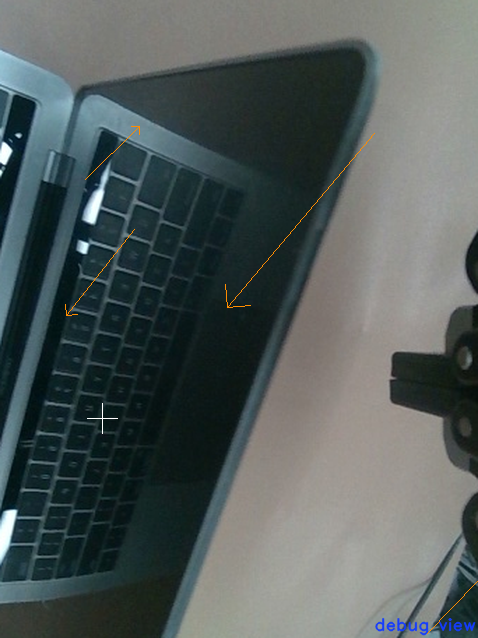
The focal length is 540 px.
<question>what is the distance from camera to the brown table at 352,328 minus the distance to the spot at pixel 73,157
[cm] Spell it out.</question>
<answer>Seventeen centimetres</answer>
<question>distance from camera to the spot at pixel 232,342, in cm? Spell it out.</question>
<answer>Thirteen centimetres</answer>
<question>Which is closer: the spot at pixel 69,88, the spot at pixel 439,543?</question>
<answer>The spot at pixel 69,88</answer>
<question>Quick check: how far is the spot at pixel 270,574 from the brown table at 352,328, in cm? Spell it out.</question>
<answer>Twenty-three centimetres</answer>
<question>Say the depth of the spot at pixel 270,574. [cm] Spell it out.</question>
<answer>Forty-seven centimetres</answer>
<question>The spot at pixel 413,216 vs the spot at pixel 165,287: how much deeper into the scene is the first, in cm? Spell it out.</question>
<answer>Twenty-six centimetres</answer>
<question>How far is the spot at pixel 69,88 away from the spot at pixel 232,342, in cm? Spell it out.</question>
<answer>Nineteen centimetres</answer>
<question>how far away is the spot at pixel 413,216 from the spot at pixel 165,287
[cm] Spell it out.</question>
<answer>Thirty-one centimetres</answer>
